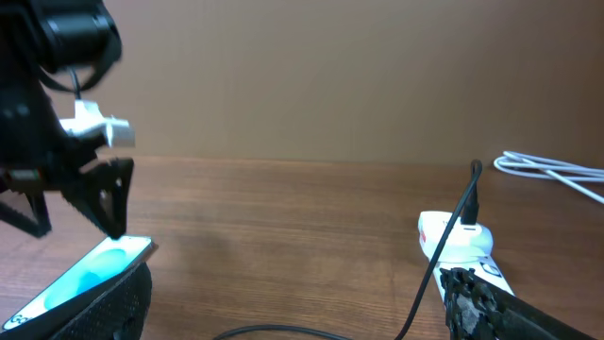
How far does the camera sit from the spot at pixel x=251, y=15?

548 mm

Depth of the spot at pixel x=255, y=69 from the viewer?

587 mm

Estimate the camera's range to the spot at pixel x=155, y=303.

315 mm

